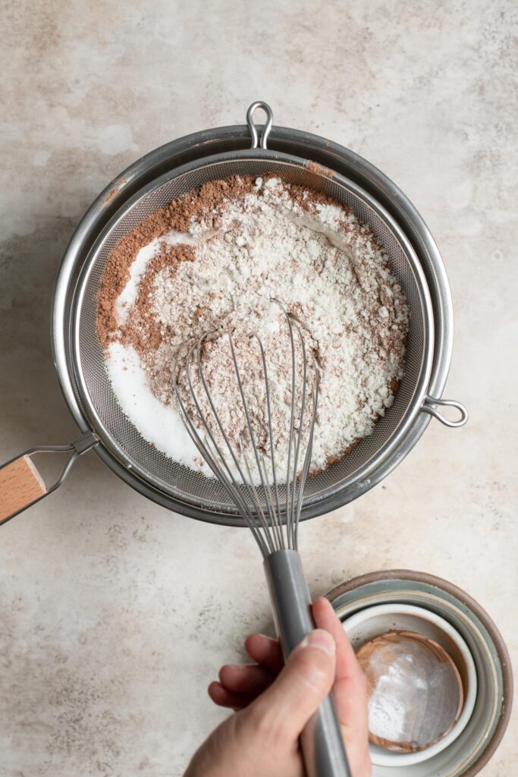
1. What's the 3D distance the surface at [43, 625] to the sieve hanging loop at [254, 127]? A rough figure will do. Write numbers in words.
Thirty-two centimetres
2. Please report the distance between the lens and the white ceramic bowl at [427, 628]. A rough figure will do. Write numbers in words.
Fifty-four centimetres
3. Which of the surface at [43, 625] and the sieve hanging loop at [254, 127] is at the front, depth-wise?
The sieve hanging loop at [254, 127]
